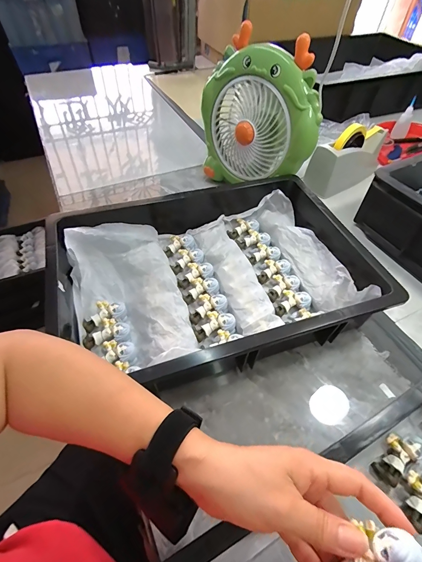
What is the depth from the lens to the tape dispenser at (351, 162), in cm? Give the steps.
Edge pixels: (306, 186), (387, 132)
Real size parallel to the image plane ≈ 21.7 cm
Apparent size = sqrt((387 - 306)^2 + (186 - 132)^2) = 97 px
Focal length ≈ 300 px
Distance from the camera = focal length * real size / apparent size = 300 * 21.7 / 97 = 67.1 cm
